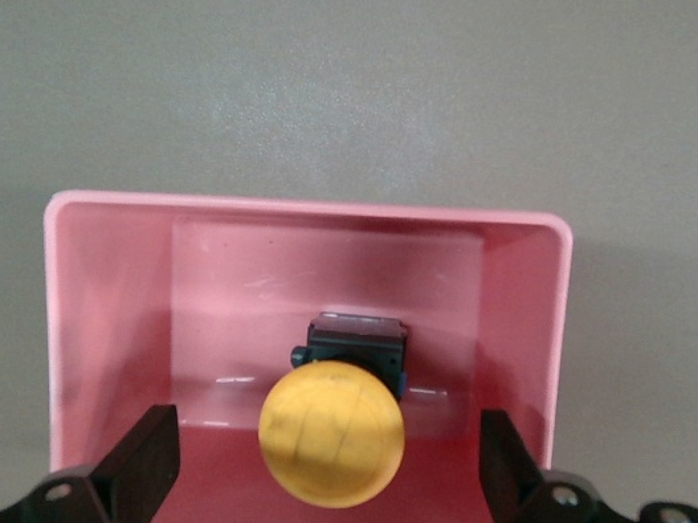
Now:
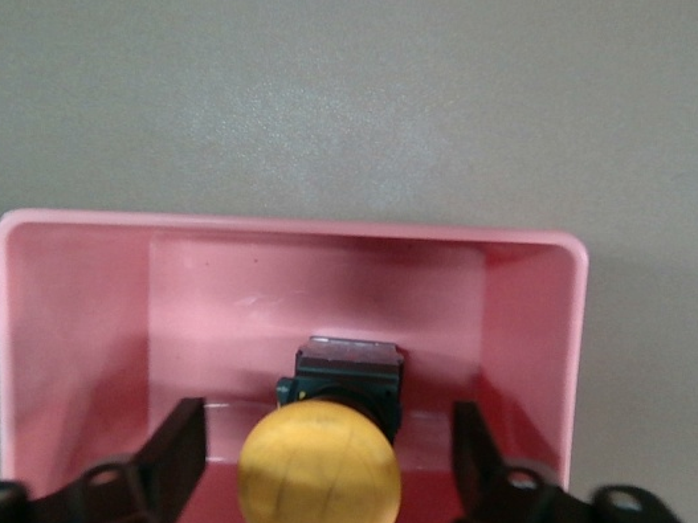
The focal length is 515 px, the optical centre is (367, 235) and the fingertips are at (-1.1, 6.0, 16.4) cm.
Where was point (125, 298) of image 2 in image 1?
[151, 276]
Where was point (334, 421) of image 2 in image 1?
[346, 378]
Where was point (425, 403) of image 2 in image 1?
[428, 375]
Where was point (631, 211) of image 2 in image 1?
[619, 198]
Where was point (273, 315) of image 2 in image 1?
[286, 293]
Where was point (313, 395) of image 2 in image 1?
[325, 360]
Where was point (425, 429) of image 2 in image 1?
[428, 401]
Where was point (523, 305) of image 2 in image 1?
[516, 282]
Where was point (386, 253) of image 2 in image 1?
[391, 234]
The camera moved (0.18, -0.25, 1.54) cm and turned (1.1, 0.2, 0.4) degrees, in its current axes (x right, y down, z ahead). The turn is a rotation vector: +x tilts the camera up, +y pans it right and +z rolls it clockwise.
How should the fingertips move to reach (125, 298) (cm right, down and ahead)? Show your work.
In image 1: (151, 276)
Lens distortion: small
Without the rotation = (151, 276) rotated by (-1.1, -0.2, -0.4) degrees = (149, 288)
Disparity in x = 149 - 125 = 24 px
Pixels from centre = 149 - 367 = -218 px
Depth = (focal length * move right - pixels from centre * move ahead) / disparity = (515 * 0.18 - (-218) * 1.54) / 24 = (92.7 - (-335.72)) / 24 = 428.42 / 24 = 17.9 cm
Right of the camera = (x - centre x) * depth / focal length = (125 - 367) * 17.9 / 515 = -8.4 cm
Down from the camera = (y - centre y) * depth / focal length = (298 - 235) * 17.9 / 515 = 2.2 cm
From the fingertips = (right, down, depth) - fingertips = (-8.4, 2.2, 17.9) - (-1.1, 6.0, 16.4) = (-7.3, -3.8, 1.5) cm
Is that point where the fingertips would close? no
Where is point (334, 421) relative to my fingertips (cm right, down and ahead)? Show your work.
In image 1: (346, 378)
Lens distortion: small
Without the rotation = (346, 378) rotated by (-1.1, -0.2, -0.4) degrees = (345, 389)
Disparity in y = 389 - 421 = -32 px
Pixels from centre = 389 - 235 = 154 px
Depth = (focal length * move down - pixels from centre * move ahead) / disparity = (515 * (-0.25) - 154 * 1.54) / (-32) = (-128.75 - 237.16) / (-32) = -365.91 / (-32) = 11.4 cm
Right of the camera = (x - centre x) * depth / focal length = (334 - 367) * 11.4 / 515 = -0.7 cm
Down from the camera = (y - centre y) * depth / focal length = (421 - 235) * 11.4 / 515 = 4.1 cm
From the fingertips = (right, down, depth) - fingertips = (-0.7, 4.1, 11.4) - (-1.1, 6.0, 16.4) = (0.4, -1.9, -5.0) cm
Is that point where the fingertips would close? no
